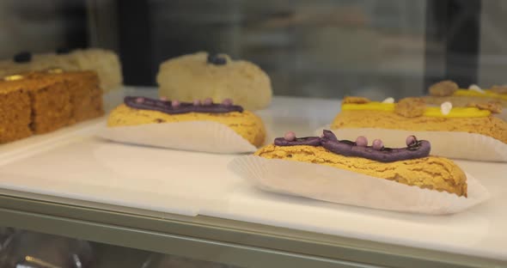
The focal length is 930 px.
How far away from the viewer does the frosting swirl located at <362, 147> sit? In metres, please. 0.552m
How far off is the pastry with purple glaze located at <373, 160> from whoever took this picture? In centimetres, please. 54.1cm
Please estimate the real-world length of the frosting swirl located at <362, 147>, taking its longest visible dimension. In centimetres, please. 9.0cm
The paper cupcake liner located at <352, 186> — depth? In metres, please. 0.529m
